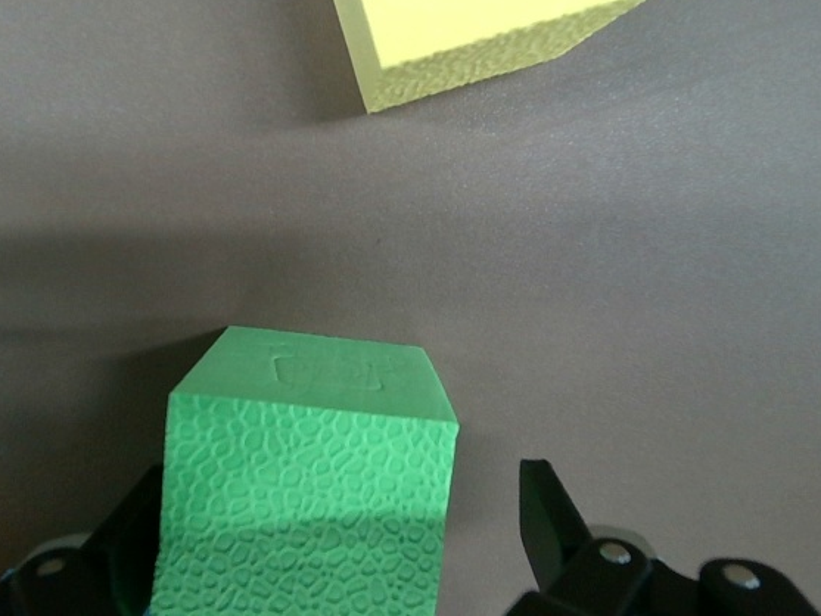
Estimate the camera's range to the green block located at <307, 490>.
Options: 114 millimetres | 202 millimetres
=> 114 millimetres
